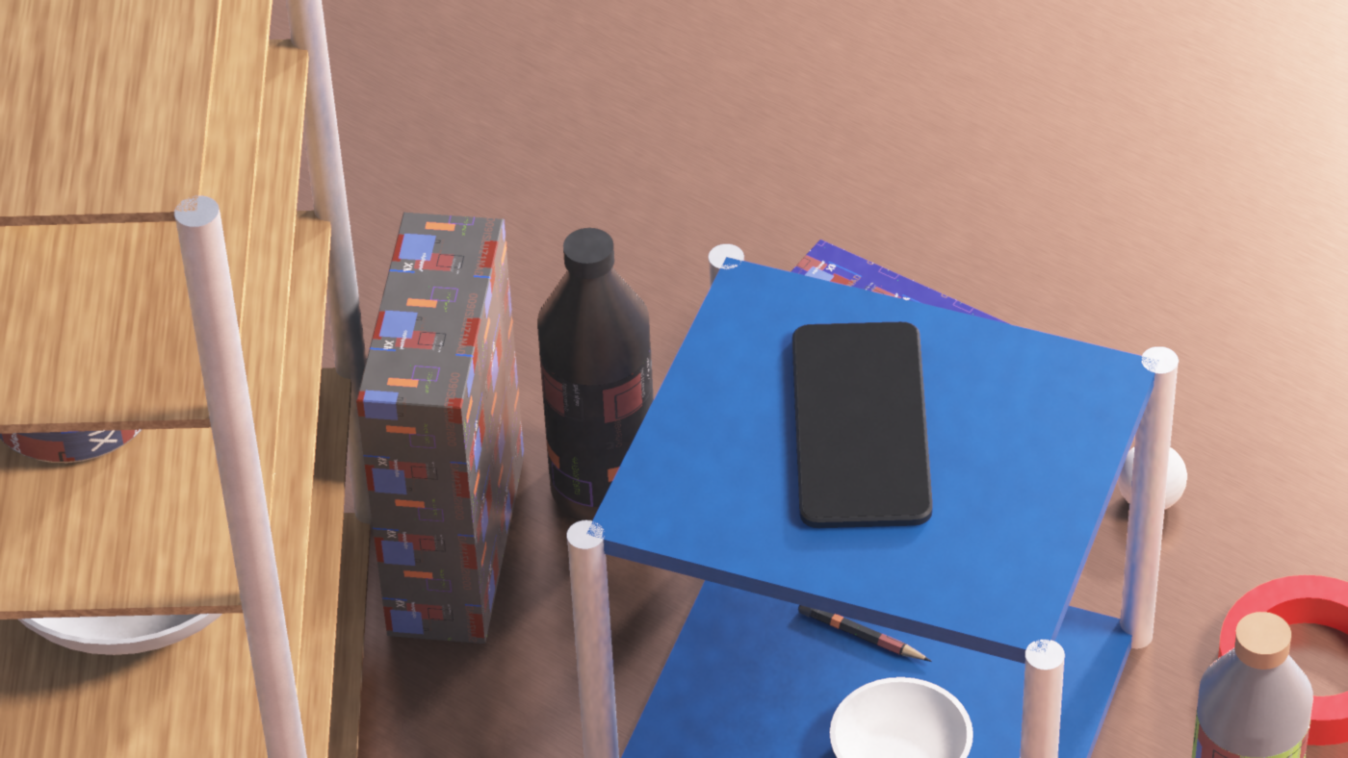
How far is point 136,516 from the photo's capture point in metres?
1.92

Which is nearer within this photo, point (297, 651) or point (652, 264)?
point (297, 651)

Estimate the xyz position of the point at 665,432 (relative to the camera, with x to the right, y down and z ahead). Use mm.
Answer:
(-5, 30, 2161)

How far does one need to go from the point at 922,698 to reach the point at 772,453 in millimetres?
233

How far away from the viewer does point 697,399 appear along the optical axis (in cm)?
217.8

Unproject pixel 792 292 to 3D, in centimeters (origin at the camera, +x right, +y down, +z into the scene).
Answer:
(6.8, -4.9, 223.3)

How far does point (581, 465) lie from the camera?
7.882ft

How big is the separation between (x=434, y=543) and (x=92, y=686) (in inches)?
13.45

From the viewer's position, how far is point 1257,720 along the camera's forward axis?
2.15 meters

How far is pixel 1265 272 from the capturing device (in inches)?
101.24

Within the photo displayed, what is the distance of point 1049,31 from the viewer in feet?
8.99

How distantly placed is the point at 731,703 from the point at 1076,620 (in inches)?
8.54

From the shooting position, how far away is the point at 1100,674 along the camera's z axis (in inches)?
91.68

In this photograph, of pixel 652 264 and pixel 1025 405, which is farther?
pixel 652 264

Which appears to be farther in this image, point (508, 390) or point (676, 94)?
point (676, 94)

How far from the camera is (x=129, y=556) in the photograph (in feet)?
6.23

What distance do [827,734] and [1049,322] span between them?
0.38 m
